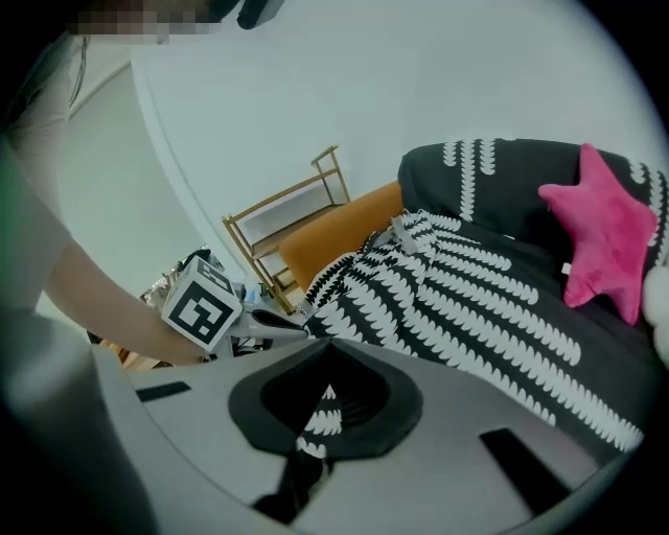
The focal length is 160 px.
From where this photo was taken, how far away is the spot at (430,348)? (Unit: inches) Format: JSON

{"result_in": 8.2}

Work out how far the spot at (206,316) is from the camera's viewpoint. (Unit: inches) Format: JSON

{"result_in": 5.1}

How much farther into the scene does the spot at (305,224) lie than the spot at (442,192)? (Unit: inches) Format: JSON

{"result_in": 20.2}

What is the depth value of the spot at (335,245)? (Unit: inches) Format: JSON

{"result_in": 19.1}

distance from camera to the spot at (451,248)? (Unit: inches) Format: JSON

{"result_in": 14.3}

Where along the depth axis is the spot at (437,205), counting from the camera? (Unit: inches) Format: JSON

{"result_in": 18.5}

How far from the spot at (437,205) is the spot at (430,348)? (Unit: inches) Format: JSON

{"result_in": 18.7}

